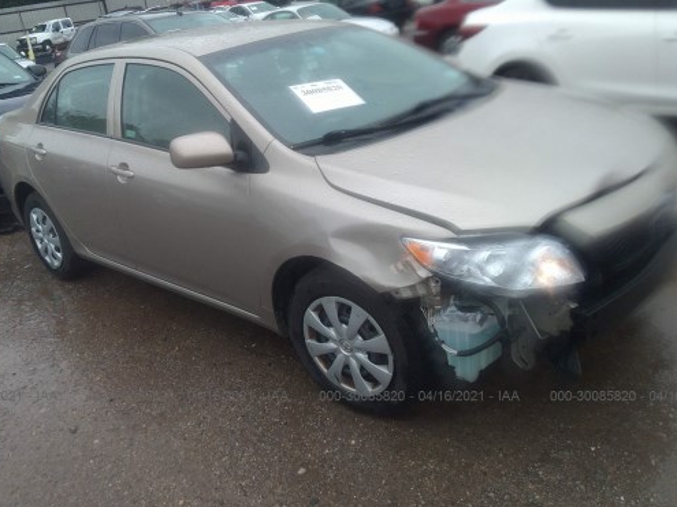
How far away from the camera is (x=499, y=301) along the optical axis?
8.22ft

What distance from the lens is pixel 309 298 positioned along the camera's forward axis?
9.58 feet

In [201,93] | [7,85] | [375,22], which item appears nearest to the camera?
[201,93]

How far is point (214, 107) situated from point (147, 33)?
7583 mm

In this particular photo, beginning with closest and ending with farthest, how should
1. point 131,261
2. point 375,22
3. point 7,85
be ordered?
point 131,261 < point 7,85 < point 375,22

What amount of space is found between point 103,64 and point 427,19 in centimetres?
832

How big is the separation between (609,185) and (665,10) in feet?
10.8

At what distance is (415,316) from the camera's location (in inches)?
104

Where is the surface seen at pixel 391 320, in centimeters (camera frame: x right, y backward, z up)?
(20, -265, -25)

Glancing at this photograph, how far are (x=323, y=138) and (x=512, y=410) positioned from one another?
140cm

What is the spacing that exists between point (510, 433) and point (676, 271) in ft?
3.08

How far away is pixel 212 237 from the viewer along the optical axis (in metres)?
3.27

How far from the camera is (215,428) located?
313 cm

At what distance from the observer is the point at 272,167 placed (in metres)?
2.99

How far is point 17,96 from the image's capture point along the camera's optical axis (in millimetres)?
6656

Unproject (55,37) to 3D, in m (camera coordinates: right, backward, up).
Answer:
(-12.70, -30.76, 9.69)

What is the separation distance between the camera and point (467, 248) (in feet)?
8.13

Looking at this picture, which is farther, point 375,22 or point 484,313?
point 375,22

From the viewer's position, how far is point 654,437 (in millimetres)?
2706

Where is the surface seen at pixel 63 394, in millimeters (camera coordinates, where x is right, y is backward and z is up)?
(-1401, -3555, -717)

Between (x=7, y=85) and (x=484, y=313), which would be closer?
(x=484, y=313)

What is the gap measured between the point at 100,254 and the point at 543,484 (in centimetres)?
284

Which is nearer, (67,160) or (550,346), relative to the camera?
(550,346)
